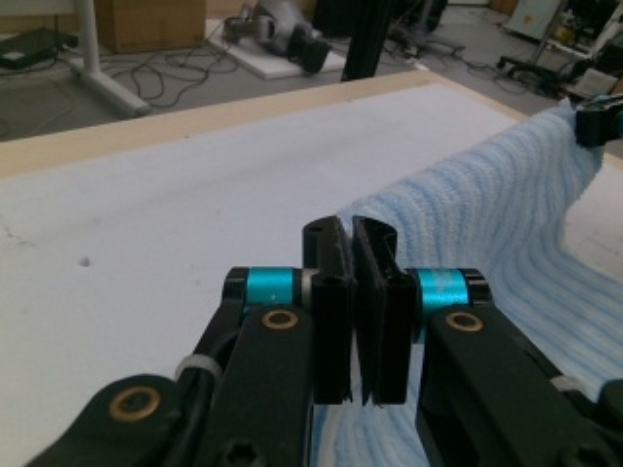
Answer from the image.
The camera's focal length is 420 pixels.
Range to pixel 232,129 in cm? 36.3 centimetres
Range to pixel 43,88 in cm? 165.7 centimetres
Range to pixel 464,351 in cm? 6.4 centimetres
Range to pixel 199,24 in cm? 228.7 centimetres
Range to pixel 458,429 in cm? 6.9 centimetres
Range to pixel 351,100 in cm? 47.6 centimetres
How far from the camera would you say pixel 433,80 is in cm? 59.7 centimetres
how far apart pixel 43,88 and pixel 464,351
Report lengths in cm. 202.2 centimetres
